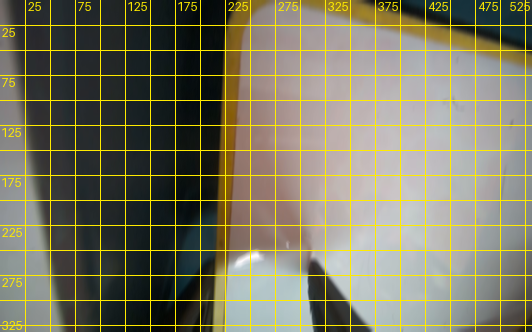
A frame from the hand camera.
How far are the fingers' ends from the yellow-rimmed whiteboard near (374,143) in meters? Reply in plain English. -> 0.078 m.
